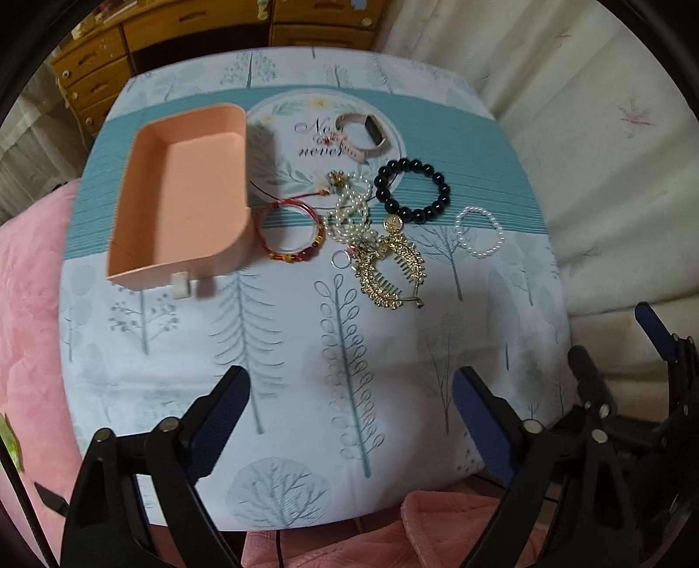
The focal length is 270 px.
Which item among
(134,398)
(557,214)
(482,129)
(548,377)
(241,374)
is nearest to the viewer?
(241,374)

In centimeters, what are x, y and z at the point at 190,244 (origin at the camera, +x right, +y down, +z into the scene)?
(-14.6, -4.8, 21.5)

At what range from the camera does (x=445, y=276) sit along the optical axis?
267 millimetres

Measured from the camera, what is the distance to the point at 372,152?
0.873 ft

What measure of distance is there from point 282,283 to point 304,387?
9.2 cm

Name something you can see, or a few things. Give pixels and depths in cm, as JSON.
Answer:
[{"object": "counter", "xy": [271, 349], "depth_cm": 21.7}]

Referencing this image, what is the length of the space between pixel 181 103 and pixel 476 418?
1.452 feet

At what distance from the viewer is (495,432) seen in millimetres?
70

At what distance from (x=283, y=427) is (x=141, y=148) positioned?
315 millimetres

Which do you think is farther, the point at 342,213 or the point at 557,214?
the point at 557,214

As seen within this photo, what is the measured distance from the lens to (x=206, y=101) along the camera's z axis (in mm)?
249

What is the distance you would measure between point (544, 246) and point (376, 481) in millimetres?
382

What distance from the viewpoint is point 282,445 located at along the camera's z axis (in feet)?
0.666

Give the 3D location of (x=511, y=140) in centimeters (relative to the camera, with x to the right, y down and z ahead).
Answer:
(28.9, -27.6, 35.0)

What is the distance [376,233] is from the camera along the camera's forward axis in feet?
0.841

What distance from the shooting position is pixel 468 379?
0.306ft

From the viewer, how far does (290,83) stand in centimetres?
28.0

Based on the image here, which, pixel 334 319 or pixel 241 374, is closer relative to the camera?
pixel 241 374
